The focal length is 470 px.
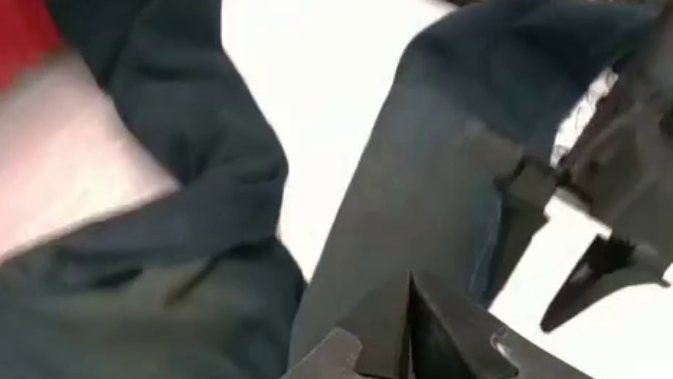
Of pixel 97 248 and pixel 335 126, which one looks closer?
pixel 97 248

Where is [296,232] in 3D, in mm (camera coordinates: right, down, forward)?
(-33, 36, 385)

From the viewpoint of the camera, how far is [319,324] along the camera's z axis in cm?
33.0

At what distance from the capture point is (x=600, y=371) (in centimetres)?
35.6

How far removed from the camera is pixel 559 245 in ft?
1.39

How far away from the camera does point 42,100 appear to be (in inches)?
16.63

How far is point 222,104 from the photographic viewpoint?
404 millimetres

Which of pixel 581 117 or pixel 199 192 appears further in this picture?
pixel 581 117

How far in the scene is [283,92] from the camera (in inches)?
19.08

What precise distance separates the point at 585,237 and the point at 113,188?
42.7 cm

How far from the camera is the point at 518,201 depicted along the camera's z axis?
0.27 m

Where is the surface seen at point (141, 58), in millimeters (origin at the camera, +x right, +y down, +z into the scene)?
(-169, -114, 422)

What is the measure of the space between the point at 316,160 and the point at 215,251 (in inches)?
6.10

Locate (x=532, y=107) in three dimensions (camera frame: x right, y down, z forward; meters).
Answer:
(0.209, -0.088, 0.490)

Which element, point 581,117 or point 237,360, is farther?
point 581,117

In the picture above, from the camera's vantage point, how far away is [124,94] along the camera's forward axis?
41.9 centimetres

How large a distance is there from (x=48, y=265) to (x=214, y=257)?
0.10m

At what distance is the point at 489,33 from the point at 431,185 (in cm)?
19.5

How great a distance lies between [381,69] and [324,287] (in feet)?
0.94

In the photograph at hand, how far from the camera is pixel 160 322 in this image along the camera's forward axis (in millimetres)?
287

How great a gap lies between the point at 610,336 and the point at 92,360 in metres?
0.39
